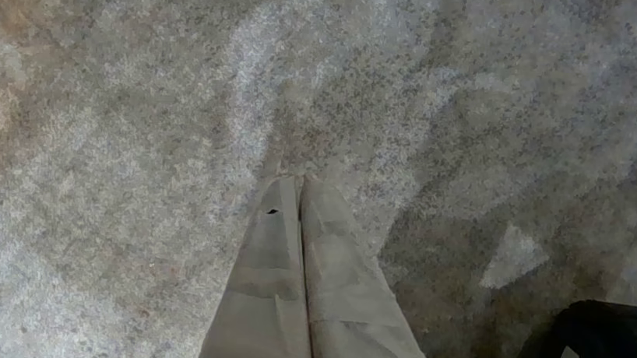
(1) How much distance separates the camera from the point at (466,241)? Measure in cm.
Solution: 50.5 centimetres
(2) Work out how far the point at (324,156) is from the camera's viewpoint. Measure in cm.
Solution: 47.3 centimetres
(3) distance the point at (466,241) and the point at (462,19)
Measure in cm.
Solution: 20.2 centimetres
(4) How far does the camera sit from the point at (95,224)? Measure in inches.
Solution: 18.1 inches
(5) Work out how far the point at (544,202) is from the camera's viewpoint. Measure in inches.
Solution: 19.9 inches
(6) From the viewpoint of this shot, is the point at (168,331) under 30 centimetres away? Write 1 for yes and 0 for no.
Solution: 0
